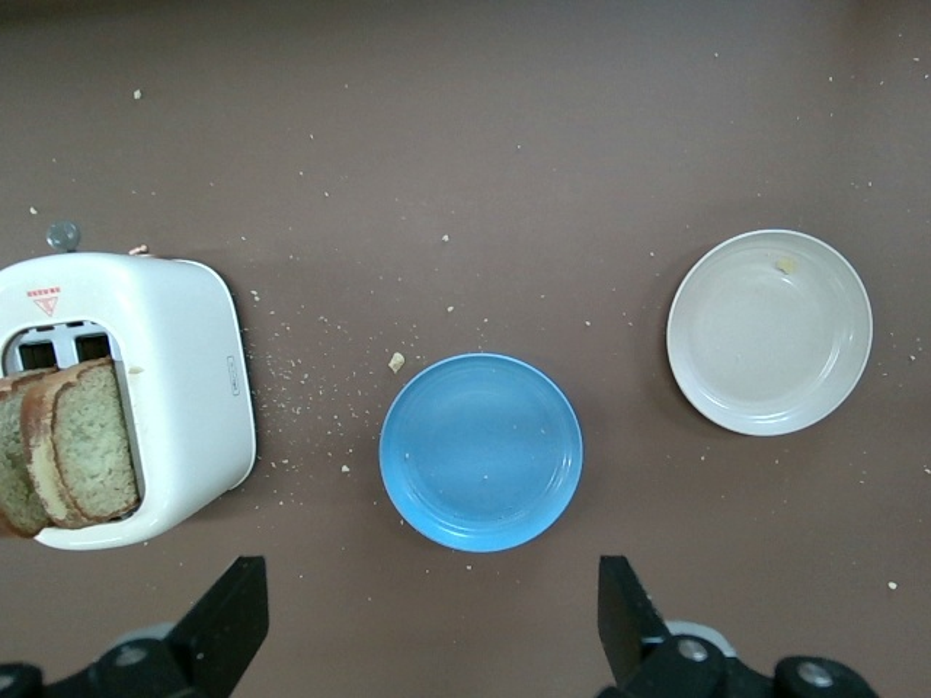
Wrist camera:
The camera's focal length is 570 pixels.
Which way is the blue plate seen at column 480, row 454, left or right of the gripper jaws?
right
Tool tip moves 100 millimetres along its heading. Still short of the white toaster seen at column 156, row 313 afterwards?
Yes.
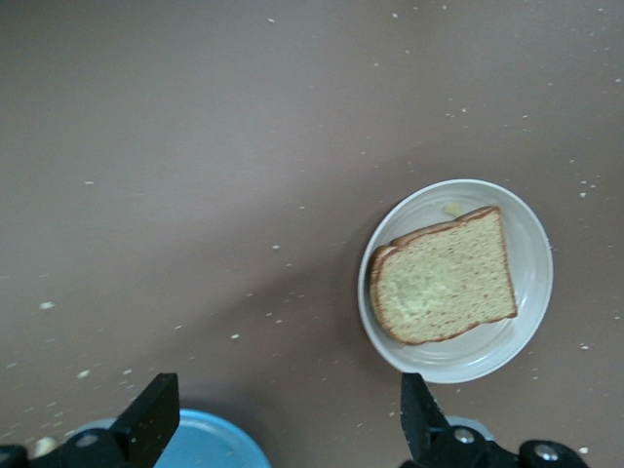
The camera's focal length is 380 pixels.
Which way is the bread slice seen at column 441, row 280, left or right of the gripper jaws?
right
Tool tip moves 83 millimetres along its heading. Still short of the bread slice seen at column 441, row 280 afterwards?
Yes.
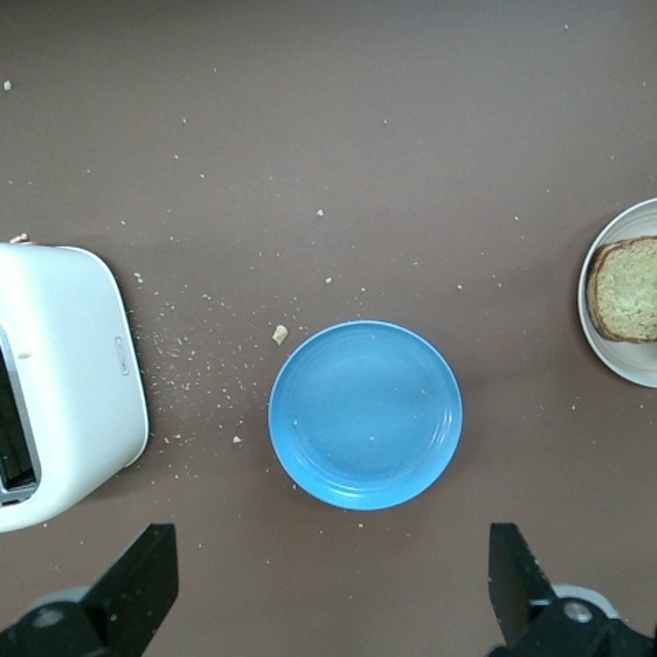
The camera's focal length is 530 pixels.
Which way is the white toaster seen at column 28, row 320, left or right of the gripper jaws?
left
Tool tip moves 100 millimetres along its heading. Still short of the white toaster seen at column 28, row 320 afterwards?
Yes.
